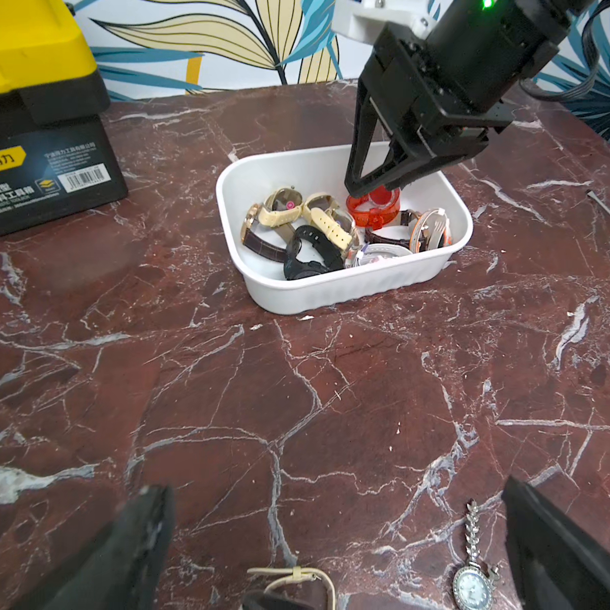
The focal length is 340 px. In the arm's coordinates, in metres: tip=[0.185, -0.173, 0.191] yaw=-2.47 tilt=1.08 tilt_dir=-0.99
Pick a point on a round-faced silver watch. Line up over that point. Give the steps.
Round-faced silver watch: pixel (471, 583)
Spot straight below the gripper: (296, 531)
Error right in the picture: about 0.124 m
Error up in the picture: about -0.029 m
Picture right, in the arm's axes = (cos(yaw), sin(yaw)) = (cos(-2.47), sin(-2.47)) = (-0.783, -0.622)
Picture up, in the arm's axes = (-sin(yaw), cos(yaw)) = (0.622, -0.783)
Move = error right * picture right + error up * picture up = 0.124 * (-0.783, -0.622) + (-0.029) * (0.622, -0.783) = (-0.115, -0.054) m
New position = tip + move = (0.185, -0.173) + (-0.115, -0.054) = (0.070, -0.227) m
Length of the move = sqrt((-0.115)^2 + (-0.054)^2) = 0.127 m
Lined up already (within 0.02 m)? 0.127 >= 0.02, so no
